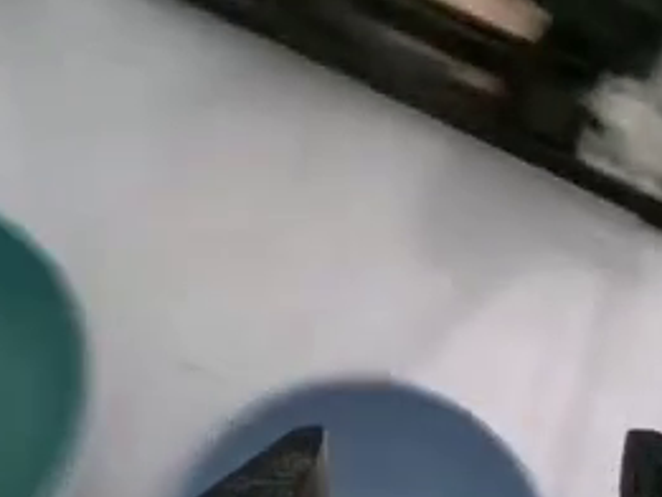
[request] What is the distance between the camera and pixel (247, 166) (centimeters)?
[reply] 49.0 cm
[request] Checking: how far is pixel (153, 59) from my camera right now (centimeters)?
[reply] 52.2 cm
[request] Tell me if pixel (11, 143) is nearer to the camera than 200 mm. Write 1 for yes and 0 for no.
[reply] 0
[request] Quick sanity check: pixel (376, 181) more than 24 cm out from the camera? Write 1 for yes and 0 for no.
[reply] 1
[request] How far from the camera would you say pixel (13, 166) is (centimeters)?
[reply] 46.4 cm
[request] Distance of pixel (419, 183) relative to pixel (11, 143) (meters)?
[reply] 0.232 m
